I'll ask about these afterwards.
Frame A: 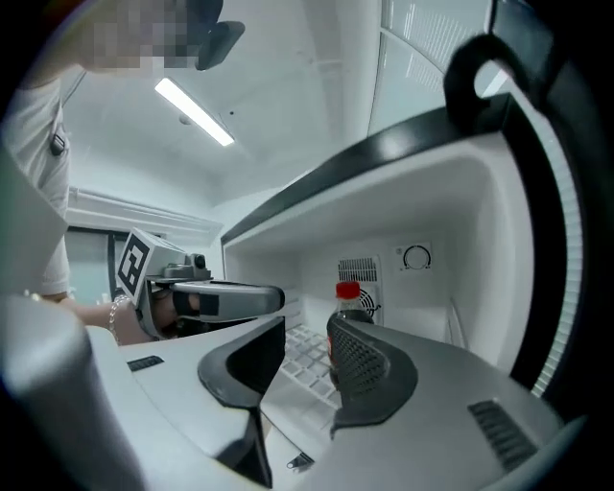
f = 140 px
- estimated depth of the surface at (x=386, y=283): 25 cm
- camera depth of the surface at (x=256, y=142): 222 cm
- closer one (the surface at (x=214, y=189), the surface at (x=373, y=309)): the surface at (x=373, y=309)
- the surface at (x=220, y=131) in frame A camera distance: 133 cm
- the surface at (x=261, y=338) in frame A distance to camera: 7 cm
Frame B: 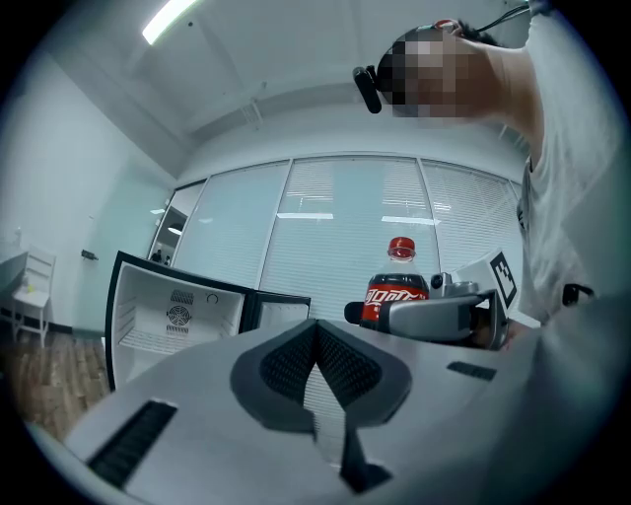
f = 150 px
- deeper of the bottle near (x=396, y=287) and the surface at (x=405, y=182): the surface at (x=405, y=182)
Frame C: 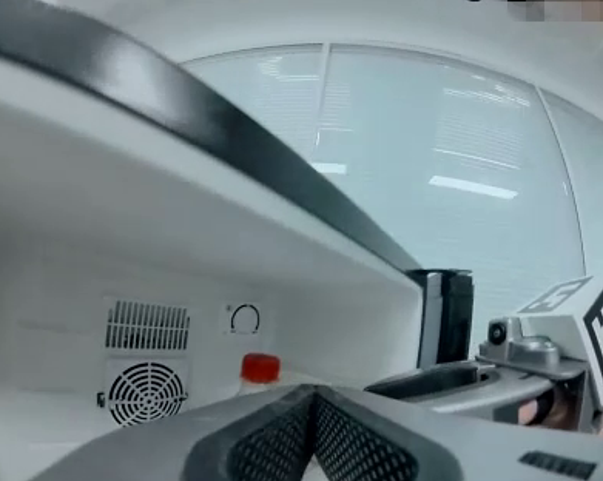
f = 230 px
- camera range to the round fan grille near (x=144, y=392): 18 cm
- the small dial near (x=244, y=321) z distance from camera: 30 cm
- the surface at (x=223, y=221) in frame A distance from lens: 270 cm
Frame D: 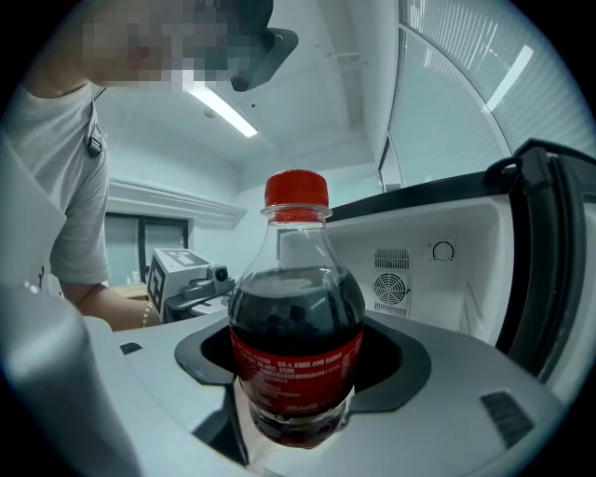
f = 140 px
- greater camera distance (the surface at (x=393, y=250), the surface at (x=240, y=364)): the surface at (x=393, y=250)
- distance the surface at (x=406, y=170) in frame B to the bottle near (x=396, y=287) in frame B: 123 cm
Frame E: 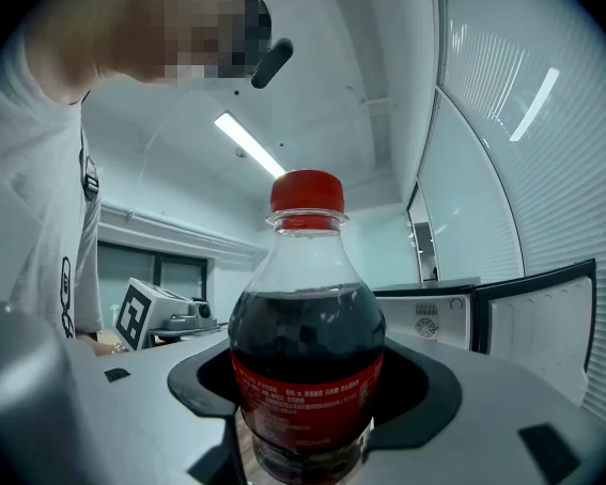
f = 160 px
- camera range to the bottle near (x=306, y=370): 5 cm
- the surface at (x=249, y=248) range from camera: 316 cm
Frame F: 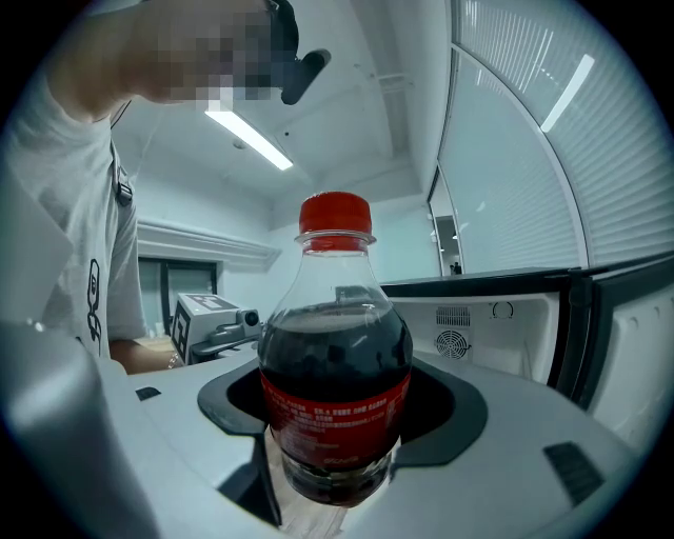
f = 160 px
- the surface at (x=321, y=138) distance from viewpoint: 191 cm
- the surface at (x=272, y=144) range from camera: 137 cm
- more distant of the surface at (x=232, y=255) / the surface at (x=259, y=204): the surface at (x=259, y=204)
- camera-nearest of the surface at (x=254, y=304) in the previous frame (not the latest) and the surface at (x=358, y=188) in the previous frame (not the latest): the surface at (x=254, y=304) in the previous frame (not the latest)
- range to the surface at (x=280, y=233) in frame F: 303 cm
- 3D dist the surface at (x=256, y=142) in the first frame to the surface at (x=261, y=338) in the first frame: 303 cm
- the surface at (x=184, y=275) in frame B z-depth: 33 cm
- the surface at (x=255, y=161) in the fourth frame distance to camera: 290 cm
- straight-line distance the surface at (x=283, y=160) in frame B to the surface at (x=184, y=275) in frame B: 125 cm
